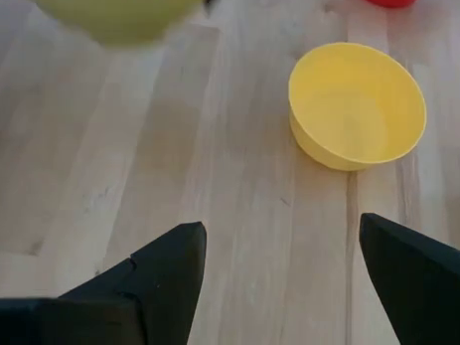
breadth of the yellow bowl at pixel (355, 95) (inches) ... 4
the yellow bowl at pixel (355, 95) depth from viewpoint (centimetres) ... 31
